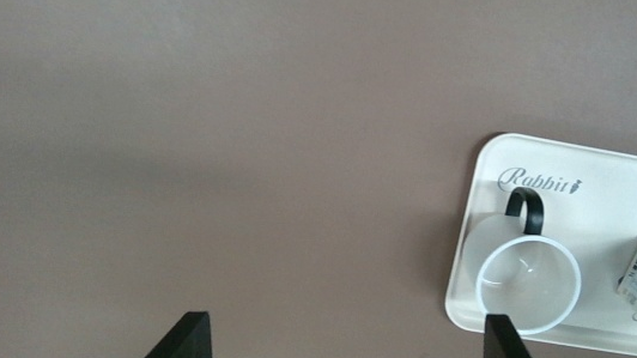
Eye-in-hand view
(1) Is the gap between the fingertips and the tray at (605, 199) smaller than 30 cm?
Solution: nope
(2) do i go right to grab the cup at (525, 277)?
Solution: yep
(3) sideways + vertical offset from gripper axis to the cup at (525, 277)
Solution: You'd move 0.172 m to the right and 0.091 m down.
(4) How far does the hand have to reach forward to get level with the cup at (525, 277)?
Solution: That'd be 0.333 m.
